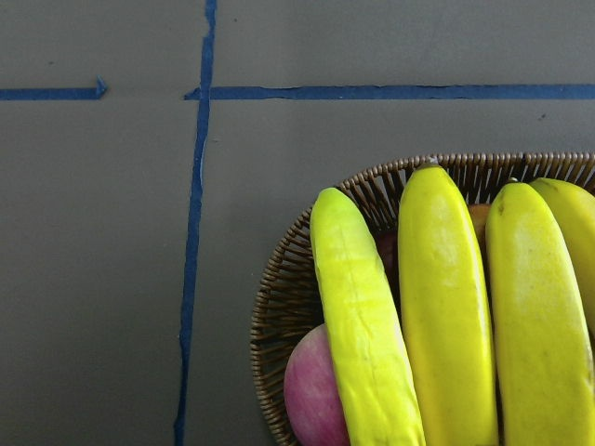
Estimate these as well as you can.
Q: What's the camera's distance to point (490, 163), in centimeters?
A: 25.0 centimeters
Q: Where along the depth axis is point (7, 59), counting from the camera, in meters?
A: 0.371 meters
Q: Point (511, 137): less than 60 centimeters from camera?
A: yes
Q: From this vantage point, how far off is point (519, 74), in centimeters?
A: 29.2 centimeters
